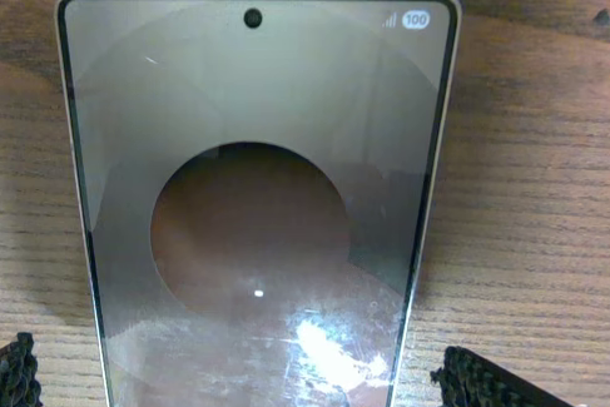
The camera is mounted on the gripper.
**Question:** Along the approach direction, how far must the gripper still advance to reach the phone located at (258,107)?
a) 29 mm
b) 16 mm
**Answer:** b)

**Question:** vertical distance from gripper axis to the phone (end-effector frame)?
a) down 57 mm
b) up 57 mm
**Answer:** b)

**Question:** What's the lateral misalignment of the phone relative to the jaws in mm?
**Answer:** right 3 mm

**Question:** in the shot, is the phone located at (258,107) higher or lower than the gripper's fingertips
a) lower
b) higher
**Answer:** b)

